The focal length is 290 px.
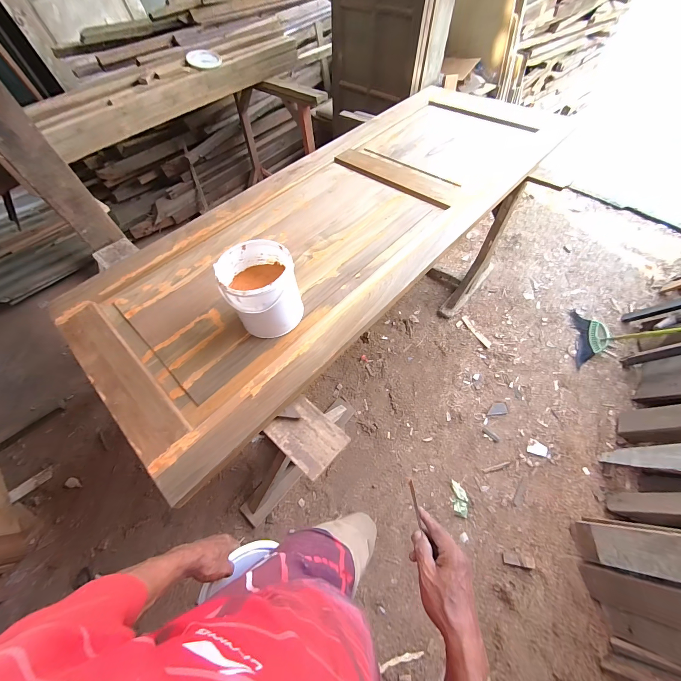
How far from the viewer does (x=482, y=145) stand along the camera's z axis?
1293 mm

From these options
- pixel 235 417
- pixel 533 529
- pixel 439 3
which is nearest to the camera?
pixel 235 417

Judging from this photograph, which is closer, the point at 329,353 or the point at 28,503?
the point at 329,353

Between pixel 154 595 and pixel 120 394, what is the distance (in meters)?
0.498

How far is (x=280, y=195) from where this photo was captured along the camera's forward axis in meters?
1.177

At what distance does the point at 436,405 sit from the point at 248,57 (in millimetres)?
2201

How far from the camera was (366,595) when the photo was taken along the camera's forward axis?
111.6 cm

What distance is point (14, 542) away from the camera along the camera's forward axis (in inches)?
46.98

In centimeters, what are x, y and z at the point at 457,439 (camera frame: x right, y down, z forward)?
(56.0, 47.6, 139.5)

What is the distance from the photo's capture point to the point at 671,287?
5.784 feet

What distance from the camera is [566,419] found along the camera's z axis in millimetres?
1409

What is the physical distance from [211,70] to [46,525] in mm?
2349

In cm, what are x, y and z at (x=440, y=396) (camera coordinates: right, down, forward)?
(51.7, 28.9, 150.0)

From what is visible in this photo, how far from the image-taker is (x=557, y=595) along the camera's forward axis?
1086 millimetres

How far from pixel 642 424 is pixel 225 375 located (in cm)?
169.7

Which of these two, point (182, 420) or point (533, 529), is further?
point (533, 529)

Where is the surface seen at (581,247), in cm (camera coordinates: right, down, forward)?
(169.1, -65.2, 204.3)

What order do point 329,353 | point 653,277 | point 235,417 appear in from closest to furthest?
1. point 235,417
2. point 329,353
3. point 653,277

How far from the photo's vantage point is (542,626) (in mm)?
1047

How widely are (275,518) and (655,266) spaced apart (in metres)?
2.771

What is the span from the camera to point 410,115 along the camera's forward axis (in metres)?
1.487

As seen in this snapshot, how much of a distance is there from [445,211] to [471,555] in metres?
1.330

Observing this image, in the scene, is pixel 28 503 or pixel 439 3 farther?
pixel 439 3
